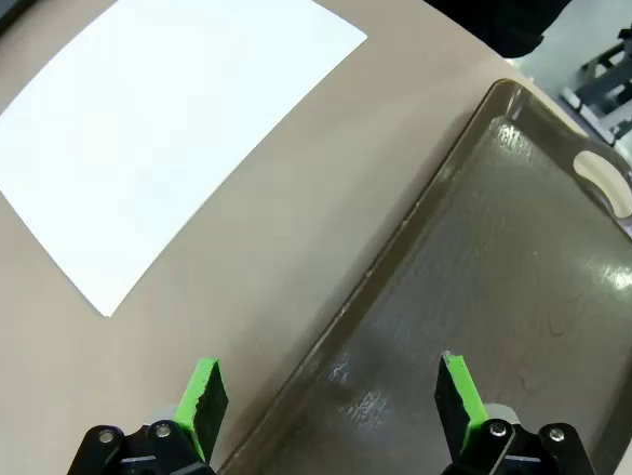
**Question:** What distance is pixel (274,156) from the camera at?
**Answer:** Roughly 26.9 cm.

**Question:** Find the distance between pixel (623,173) and the camera.
**Answer:** The depth is 27.5 cm.

**Question:** Could you figure out which of pixel (231,432) and pixel (421,73) is farther away?
**Answer:** Pixel (421,73) is further away.

**Question:** Which is the closer of the two, pixel (216,277) or pixel (472,92)?
**Answer:** Pixel (216,277) is closest.

**Question:** what is distance between pixel (216,277) and pixel (276,113)
**Answer:** It's about 12.5 cm.

**Question:** Is pixel (276,113) in excess of 40 cm from the lens? True or false?
**Answer:** false

**Question:** Compute the norm of the vector from pixel (274,156) to pixel (421,73).
**Answer:** Around 14.6 cm.

